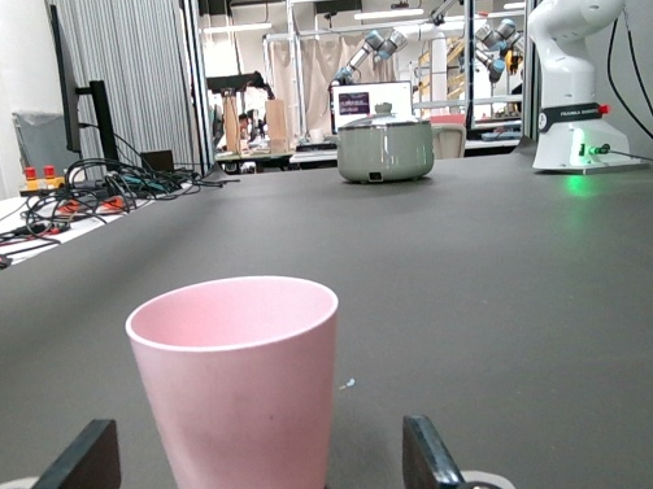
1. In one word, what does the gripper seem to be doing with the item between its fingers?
Grasping
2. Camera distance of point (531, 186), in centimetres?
Point (531, 186) sits about 101.9 cm away.
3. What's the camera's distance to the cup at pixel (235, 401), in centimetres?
About 15.3 cm from the camera.
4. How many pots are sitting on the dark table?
Just one
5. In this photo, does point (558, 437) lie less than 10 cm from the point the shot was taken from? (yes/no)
no
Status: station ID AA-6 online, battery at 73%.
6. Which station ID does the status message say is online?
The station ID that's online is AA-6.
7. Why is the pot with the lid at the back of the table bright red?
The pot isn't bright red; it's a greyish green.
